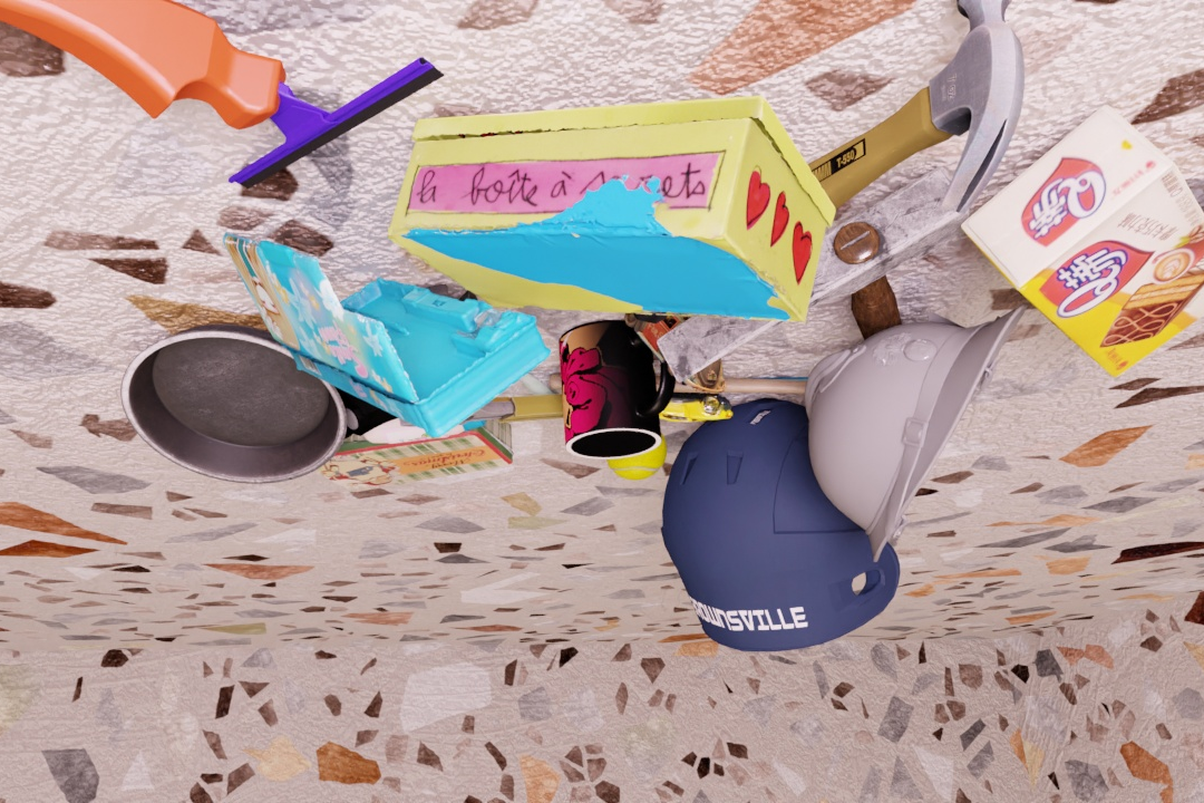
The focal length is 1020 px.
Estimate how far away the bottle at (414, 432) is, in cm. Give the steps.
Endpoints: (365, 439), (514, 408)
True size: about 14.6 cm
Size in the image = sqrt((514 - 365)^2 + (439 - 408)^2) = 152 px
Distance from the camera = focal length * true size / size in the image = 1020 * 14.6 / 152 = 98.0 cm
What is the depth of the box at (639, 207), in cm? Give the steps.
Endpoints: (400, 190), (834, 213)
True size: about 24.3 cm
Size in the image = sqrt((834 - 400)^2 + (213 - 190)^2) = 435 px
Distance from the camera = focal length * true size / size in the image = 1020 * 24.3 / 435 = 57.0 cm
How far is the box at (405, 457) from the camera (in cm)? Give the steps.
Endpoints: (321, 469), (510, 443)
True size: about 20.1 cm
Size in the image = sqrt((510 - 321)^2 + (469 - 443)^2) = 191 px
Distance from the camera = focal length * true size / size in the image = 1020 * 20.1 / 191 = 107.3 cm
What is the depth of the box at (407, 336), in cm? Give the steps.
Endpoints: (232, 261), (550, 352)
True size: about 21.2 cm
Size in the image = sqrt((550 - 232)^2 + (352 - 261)^2) = 331 px
Distance from the camera = focal length * true size / size in the image = 1020 * 21.2 / 331 = 65.3 cm
